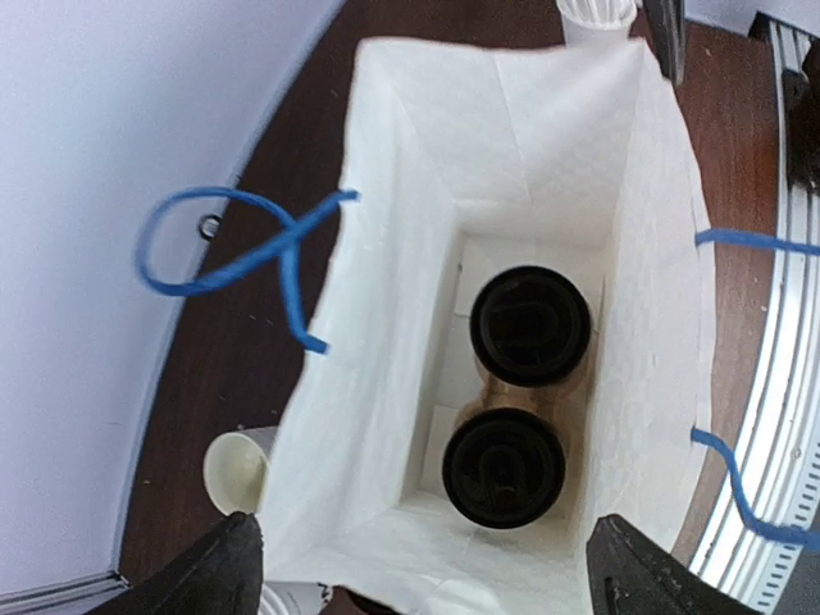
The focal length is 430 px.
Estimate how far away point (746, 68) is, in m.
0.401
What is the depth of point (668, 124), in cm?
15.5
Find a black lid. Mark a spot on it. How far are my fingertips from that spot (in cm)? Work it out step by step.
Where the fingertips would meet: at (426, 543), depth ≈ 9.3 cm
Black lid: at (531, 323), depth ≈ 29.6 cm
Ahead = object depth - fingertip depth = 29.6 - 9.3 = 20.3 cm
Right of the fingertips ≈ 7.6 cm
Down from the fingertips ≈ -5.1 cm
Straight-line distance = sqrt(ahead^2 + right^2 + down^2) = sqrt(20.3^2 + 7.6^2 + (-5.1)^2) = 22.3 cm
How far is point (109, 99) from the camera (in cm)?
37.5
